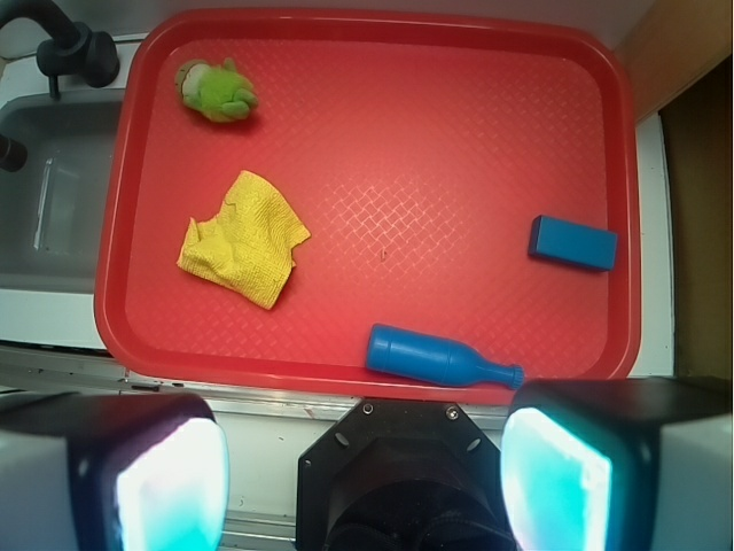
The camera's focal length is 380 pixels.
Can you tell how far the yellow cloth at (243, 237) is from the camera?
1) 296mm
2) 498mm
1) 296mm
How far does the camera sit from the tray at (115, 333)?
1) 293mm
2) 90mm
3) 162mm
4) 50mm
1) 293mm
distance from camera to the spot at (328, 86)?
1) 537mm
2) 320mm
2) 320mm
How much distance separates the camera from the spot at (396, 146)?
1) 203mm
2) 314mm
2) 314mm
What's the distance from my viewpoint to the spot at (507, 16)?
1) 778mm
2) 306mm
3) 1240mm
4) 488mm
2) 306mm
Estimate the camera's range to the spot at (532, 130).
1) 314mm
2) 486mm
1) 314mm
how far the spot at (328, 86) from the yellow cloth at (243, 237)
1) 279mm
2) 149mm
2) 149mm
